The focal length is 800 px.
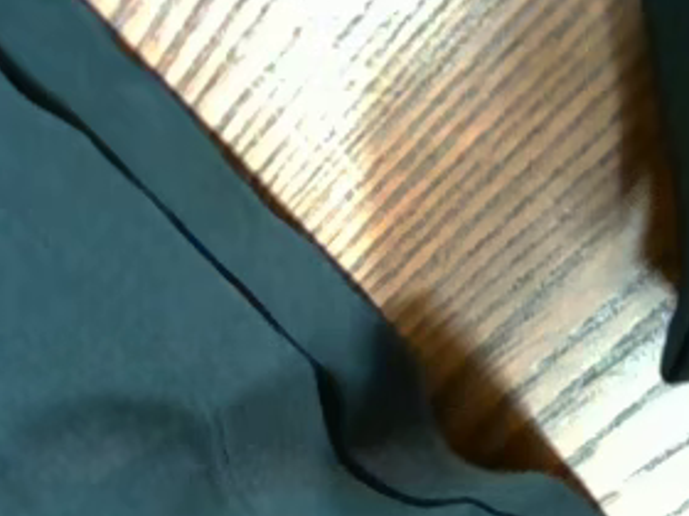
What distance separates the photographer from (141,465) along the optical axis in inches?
6.35

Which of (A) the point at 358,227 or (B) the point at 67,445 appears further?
(B) the point at 67,445

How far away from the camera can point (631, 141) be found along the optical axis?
4.60 inches

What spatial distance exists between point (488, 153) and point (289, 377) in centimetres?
5.5

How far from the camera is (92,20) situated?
13.1cm

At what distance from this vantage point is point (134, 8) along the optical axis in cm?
12.9

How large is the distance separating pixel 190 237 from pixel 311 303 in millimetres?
23

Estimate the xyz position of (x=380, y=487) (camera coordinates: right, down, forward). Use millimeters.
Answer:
(7, 44, 151)

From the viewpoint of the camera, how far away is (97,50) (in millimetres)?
132

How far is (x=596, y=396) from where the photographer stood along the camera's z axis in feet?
0.443

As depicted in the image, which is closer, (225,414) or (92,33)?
(92,33)

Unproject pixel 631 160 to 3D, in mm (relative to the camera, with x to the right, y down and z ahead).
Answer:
(44, -15, 118)

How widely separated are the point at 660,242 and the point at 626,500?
0.052 m

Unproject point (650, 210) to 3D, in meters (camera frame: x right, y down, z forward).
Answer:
(0.048, -0.008, 0.120)

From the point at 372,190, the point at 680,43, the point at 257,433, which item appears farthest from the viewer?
the point at 257,433

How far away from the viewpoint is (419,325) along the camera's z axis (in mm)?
138

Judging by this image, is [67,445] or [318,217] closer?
[318,217]

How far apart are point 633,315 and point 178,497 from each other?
0.096m

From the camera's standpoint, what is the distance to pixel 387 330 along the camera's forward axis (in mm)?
139

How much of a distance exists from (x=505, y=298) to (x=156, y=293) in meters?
0.061

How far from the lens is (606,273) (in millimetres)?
126

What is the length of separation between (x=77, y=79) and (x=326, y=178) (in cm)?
4.2

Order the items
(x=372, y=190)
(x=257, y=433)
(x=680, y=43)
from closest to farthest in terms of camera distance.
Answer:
(x=680, y=43), (x=372, y=190), (x=257, y=433)
